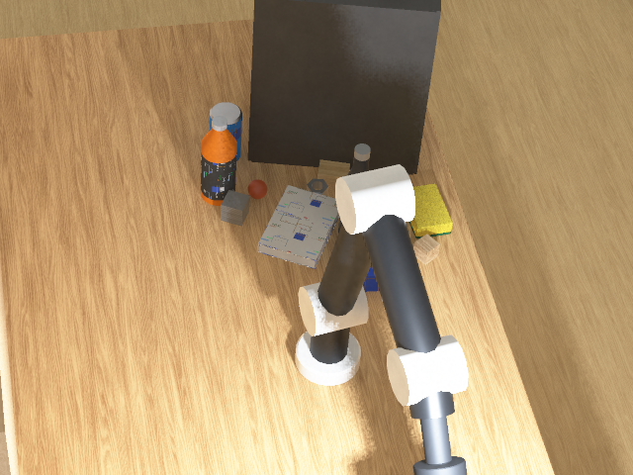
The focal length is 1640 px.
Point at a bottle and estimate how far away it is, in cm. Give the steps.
Pixel: (218, 162)
Opposite edges: (201, 160), (235, 160)
Size in pixels = 235 - 201 = 34 px
Real size ~ 6.8 cm
Distance = focal length * real size / size in pixels = 1640 * 6.8 / 34 = 328.0 cm
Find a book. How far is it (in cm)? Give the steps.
Pixel: (300, 227)
Opposite edges: (272, 214), (327, 240)
Size in pixels = sqrt((327 - 272)**2 + (240 - 214)**2) = 61 px
Real size ~ 12.3 cm
Distance = focal length * real size / size in pixels = 1640 * 12.3 / 61 = 330.7 cm
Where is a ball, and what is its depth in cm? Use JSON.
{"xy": [257, 189], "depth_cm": 327.7}
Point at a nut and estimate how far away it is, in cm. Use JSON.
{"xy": [318, 185], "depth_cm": 333.0}
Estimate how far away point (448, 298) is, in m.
3.156
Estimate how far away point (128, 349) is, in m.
3.024
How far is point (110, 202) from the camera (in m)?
3.275
